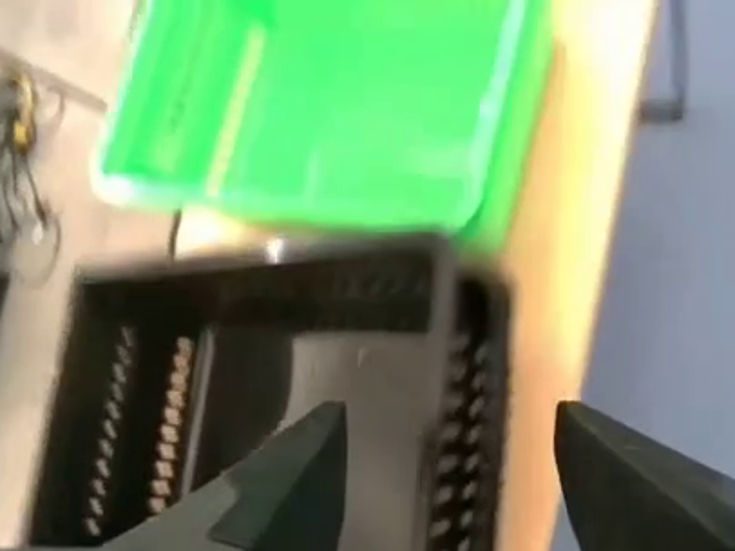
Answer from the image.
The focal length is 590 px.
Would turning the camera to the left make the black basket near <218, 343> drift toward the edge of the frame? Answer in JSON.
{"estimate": "no"}
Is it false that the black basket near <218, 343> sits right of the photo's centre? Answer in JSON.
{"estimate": "yes"}
